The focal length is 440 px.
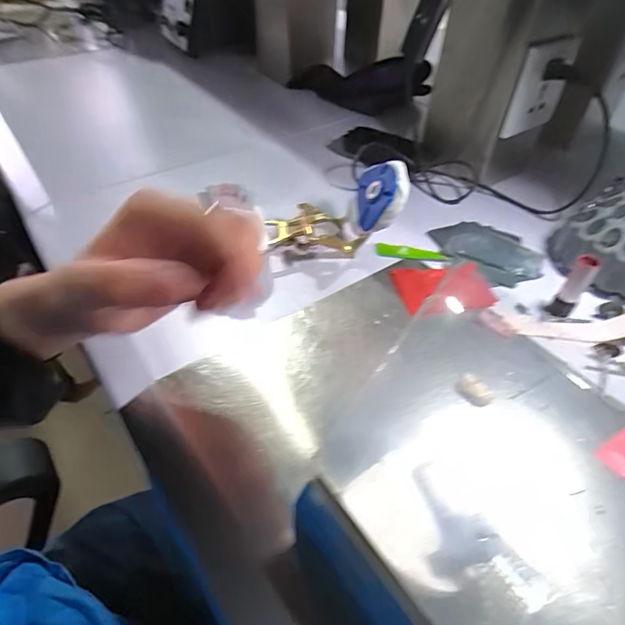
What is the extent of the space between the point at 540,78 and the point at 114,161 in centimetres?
81.3

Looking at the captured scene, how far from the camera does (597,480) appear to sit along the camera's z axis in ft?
0.915

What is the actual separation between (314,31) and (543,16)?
441 millimetres

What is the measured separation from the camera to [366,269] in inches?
16.37

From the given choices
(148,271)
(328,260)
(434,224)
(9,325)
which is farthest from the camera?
(434,224)

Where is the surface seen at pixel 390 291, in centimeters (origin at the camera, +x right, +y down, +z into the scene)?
(6.8, -1.8, 38.3)

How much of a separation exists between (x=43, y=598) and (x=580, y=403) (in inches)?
17.56

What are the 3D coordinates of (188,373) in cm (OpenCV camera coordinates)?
(-9.1, 4.5, 32.1)

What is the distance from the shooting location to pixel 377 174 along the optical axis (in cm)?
40.7

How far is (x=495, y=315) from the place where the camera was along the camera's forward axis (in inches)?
14.67

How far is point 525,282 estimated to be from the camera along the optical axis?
1.342 ft

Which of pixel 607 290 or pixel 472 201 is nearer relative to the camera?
pixel 607 290

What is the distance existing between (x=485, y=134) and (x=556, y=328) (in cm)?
31.3

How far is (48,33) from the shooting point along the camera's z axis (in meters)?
0.888

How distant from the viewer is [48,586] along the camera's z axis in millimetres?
365

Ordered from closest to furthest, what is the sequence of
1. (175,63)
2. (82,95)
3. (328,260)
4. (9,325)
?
(9,325)
(328,260)
(82,95)
(175,63)

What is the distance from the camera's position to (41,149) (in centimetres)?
97.4

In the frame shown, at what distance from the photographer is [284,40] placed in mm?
772

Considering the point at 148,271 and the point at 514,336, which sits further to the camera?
the point at 514,336

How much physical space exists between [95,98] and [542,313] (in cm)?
81.7

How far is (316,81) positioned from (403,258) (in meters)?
0.453

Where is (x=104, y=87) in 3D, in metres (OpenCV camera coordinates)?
(-0.358, -0.387, 0.755)

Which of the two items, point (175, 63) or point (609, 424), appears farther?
point (175, 63)
